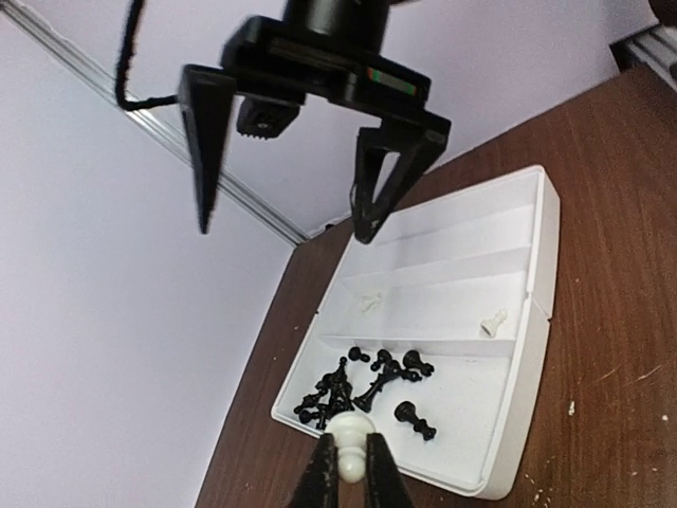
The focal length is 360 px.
In this picture, how far from the camera is the spot at pixel (152, 419)? [centimeters] Number only.
47.6

From the spot at pixel (363, 293), how far is the spot at pixel (152, 419)? [centimeters] Number only.
39.4

What's the z-distance of the spot at pixel (248, 61) from the camera? [centimeters] Number only.
14.2

